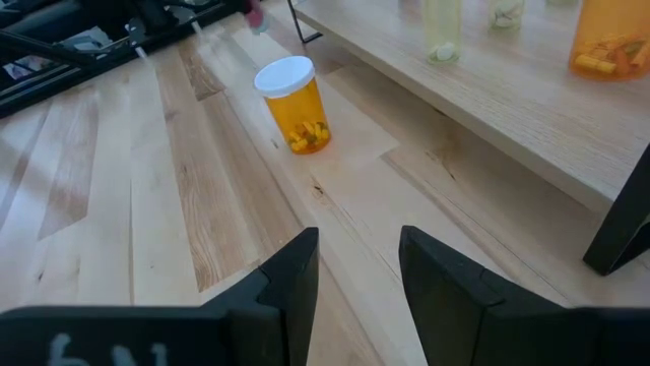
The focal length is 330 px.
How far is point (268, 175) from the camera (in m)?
0.28
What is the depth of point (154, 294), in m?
0.22
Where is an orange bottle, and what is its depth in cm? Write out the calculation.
Location: (296, 106)
Edges: (280, 59), (303, 154)
Size in pixels = √((303 − 280)² + (154 − 59)²) = 98 px
Real size ≈ 7.7 cm
Depth = focal length × real size / size in pixels = 330 × 7.7 / 98 = 25.9 cm
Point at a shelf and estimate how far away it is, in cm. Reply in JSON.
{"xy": [528, 113], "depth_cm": 18.1}
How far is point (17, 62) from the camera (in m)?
0.62
